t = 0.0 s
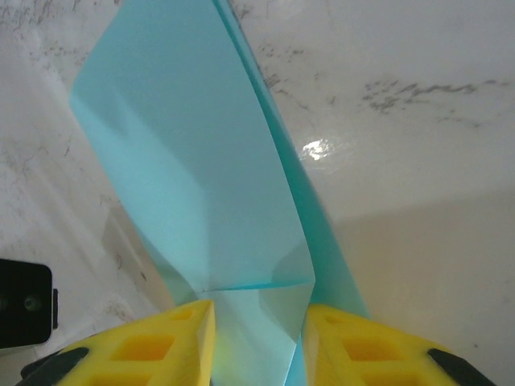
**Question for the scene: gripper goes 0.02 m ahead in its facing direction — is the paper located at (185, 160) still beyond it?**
yep

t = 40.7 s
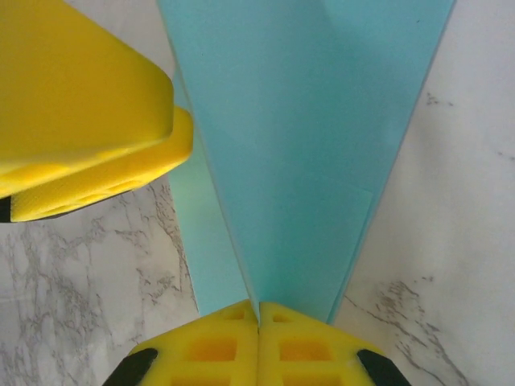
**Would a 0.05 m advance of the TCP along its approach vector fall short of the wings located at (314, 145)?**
nope

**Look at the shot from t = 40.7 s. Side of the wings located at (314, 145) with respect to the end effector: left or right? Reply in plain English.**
Right, no doubt.

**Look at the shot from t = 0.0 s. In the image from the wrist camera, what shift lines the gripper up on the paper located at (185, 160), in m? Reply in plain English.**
About 0.027 m left and 0.036 m up.

